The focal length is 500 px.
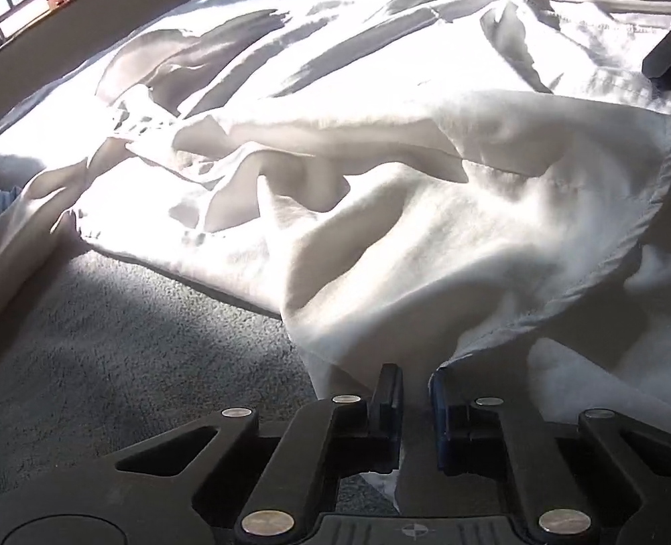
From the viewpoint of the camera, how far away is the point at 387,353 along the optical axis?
0.163 metres

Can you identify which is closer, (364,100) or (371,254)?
(371,254)

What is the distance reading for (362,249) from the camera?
0.694 ft

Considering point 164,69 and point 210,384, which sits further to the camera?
point 164,69

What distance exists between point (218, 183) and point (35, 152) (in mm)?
441

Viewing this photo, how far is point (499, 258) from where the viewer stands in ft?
0.555

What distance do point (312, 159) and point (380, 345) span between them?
0.134 meters

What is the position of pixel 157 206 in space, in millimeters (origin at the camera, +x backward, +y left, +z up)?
(-301, 113, 40)

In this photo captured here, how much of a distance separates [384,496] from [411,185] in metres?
0.133

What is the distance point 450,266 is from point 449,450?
0.091 meters

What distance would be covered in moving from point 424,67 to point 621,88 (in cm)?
13.6

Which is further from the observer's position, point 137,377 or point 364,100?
point 364,100

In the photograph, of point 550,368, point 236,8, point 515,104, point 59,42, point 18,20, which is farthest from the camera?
point 18,20

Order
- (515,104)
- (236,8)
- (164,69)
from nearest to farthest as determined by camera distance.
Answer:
(515,104), (164,69), (236,8)

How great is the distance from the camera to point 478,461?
9.4 centimetres

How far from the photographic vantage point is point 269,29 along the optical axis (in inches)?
20.43

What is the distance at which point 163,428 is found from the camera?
192 millimetres

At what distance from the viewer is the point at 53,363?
246mm

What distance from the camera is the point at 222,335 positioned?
0.218m

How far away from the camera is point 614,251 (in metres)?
0.164

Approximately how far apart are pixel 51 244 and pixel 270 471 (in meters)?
0.311

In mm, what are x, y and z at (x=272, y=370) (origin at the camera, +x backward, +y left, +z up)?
(-196, 25, -38)

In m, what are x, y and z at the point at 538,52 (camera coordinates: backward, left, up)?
(-0.304, -0.136, 0.153)
